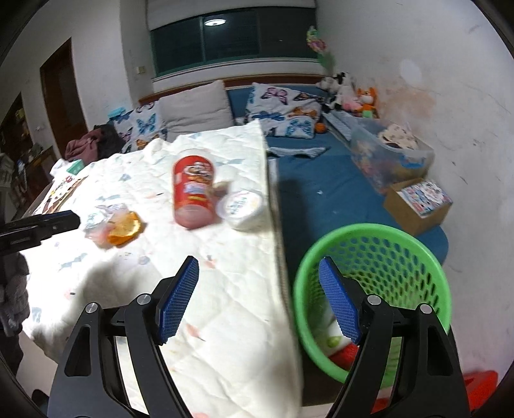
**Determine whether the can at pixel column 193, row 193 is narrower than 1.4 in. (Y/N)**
N

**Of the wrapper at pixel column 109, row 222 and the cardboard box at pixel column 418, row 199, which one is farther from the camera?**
the cardboard box

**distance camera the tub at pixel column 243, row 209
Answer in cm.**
around 28 cm

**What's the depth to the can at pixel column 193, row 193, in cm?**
around 27 cm

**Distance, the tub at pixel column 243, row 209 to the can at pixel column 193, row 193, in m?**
around 0.07 m

